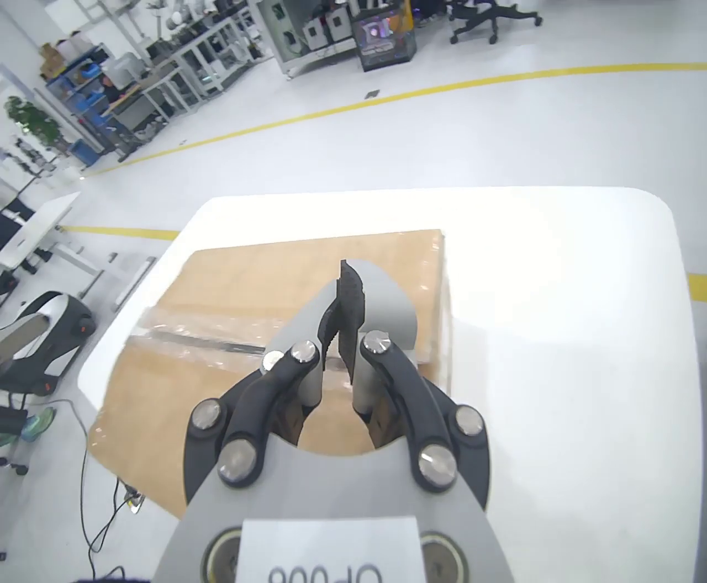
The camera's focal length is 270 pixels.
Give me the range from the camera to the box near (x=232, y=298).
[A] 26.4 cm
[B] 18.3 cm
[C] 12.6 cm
A
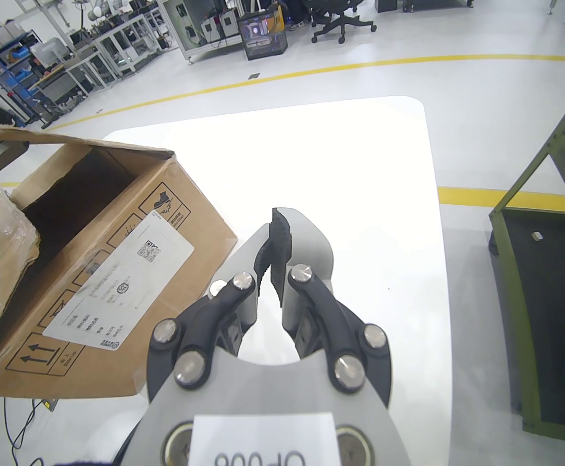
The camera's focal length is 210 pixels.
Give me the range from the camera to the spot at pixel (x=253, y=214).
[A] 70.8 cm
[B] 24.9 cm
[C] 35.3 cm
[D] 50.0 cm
C
